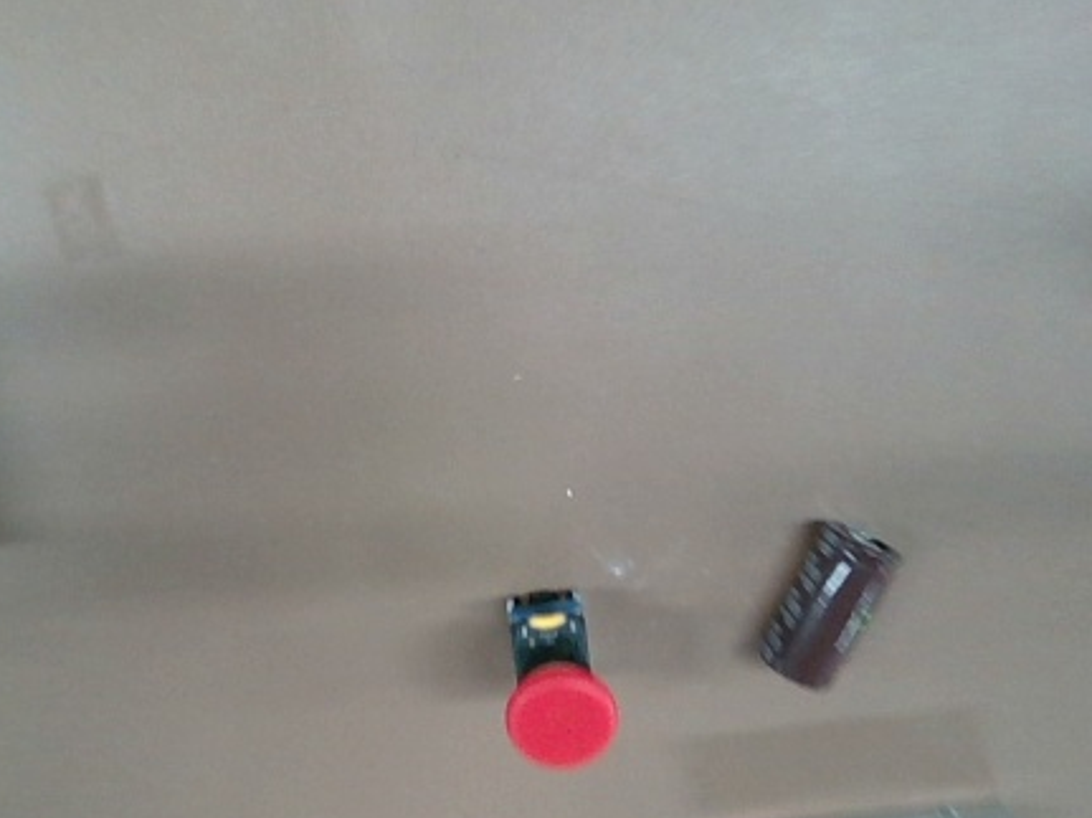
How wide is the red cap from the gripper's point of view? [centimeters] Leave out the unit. 3.7
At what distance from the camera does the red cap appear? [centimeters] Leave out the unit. 33.9
